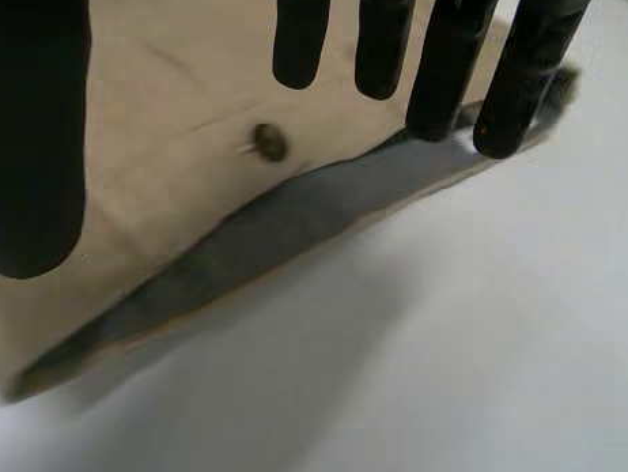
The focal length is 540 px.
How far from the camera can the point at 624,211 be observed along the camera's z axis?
1.092ft

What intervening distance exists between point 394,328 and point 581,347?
95 millimetres

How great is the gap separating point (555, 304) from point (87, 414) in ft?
0.698

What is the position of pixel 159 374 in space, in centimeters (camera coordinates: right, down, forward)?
(-5.5, 5.0, 19.1)

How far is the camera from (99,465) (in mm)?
170

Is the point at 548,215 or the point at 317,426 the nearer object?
the point at 317,426

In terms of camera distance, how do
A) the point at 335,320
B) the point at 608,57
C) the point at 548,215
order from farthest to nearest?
the point at 608,57 → the point at 548,215 → the point at 335,320

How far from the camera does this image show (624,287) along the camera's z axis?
0.288 metres

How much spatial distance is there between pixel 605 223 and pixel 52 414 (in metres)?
0.301

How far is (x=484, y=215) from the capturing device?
11.06 inches

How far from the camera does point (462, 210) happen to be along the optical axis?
0.278m

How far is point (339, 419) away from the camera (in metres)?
0.199

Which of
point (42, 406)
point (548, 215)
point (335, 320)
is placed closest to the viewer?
point (42, 406)

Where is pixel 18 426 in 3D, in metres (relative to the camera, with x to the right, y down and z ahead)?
(-0.096, 0.062, 0.171)

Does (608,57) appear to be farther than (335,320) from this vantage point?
Yes

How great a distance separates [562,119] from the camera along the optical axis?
0.379 metres

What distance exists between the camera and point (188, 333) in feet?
0.662

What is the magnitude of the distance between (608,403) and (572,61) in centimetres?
31.6

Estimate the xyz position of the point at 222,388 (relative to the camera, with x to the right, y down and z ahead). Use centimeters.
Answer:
(-3.3, 5.5, 19.4)

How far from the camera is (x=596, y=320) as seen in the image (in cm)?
26.6

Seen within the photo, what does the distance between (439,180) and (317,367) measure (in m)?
0.133

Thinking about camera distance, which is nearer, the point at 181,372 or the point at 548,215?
the point at 181,372

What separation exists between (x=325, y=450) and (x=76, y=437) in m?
0.084
